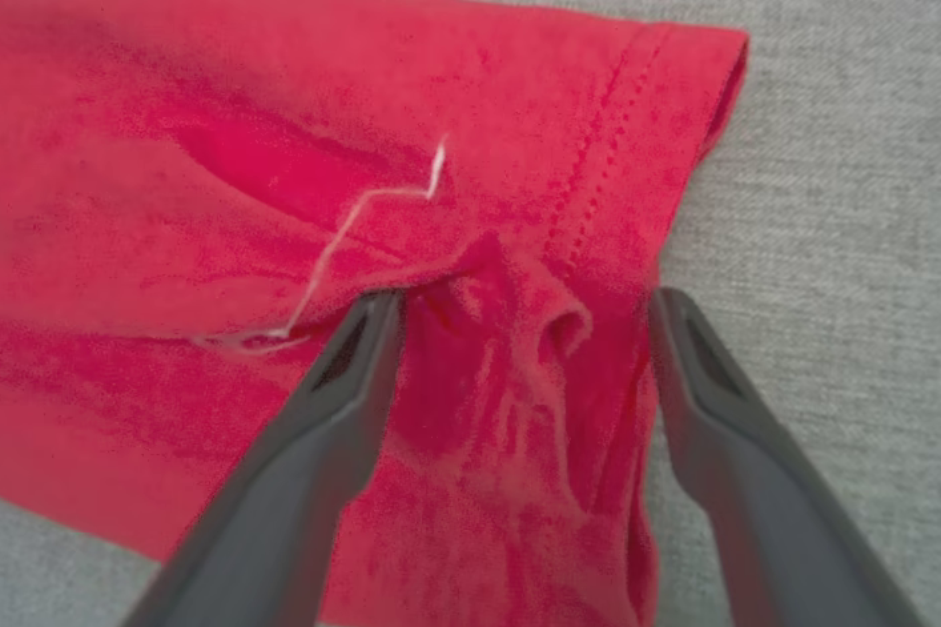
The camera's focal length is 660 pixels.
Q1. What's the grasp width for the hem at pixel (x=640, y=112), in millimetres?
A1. 17mm

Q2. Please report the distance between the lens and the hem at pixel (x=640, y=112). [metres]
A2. 0.106m

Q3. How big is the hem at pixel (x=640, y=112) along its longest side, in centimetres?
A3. 4.5cm

